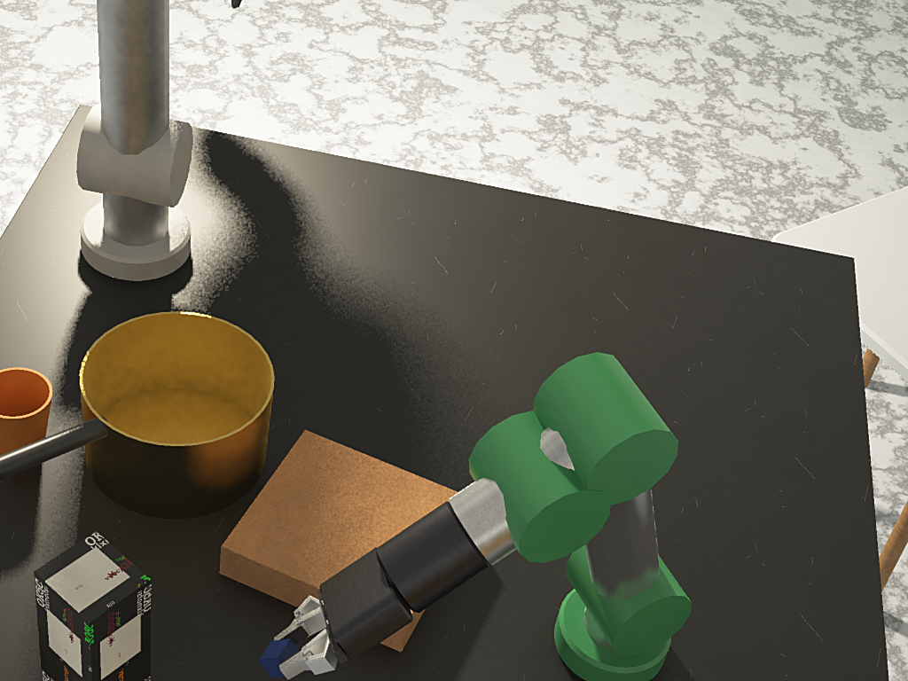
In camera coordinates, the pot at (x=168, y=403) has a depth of 172 cm.
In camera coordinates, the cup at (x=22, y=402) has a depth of 165 cm.
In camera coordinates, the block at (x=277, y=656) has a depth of 130 cm.
